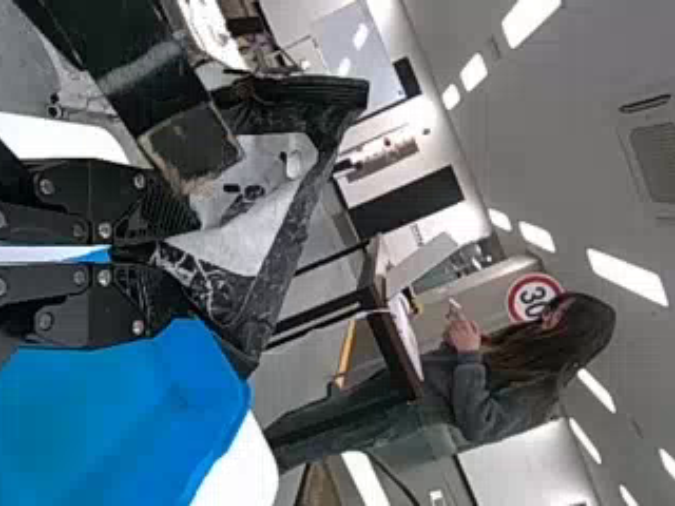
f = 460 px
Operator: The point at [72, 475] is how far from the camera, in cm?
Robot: 39.7cm
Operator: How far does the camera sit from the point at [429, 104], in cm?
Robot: 676.4cm
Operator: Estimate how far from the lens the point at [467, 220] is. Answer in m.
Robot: 7.321m
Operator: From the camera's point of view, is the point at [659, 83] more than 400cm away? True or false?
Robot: false
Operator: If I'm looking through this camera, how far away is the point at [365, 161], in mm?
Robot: 6906mm
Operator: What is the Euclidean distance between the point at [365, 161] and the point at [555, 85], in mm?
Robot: 3474mm
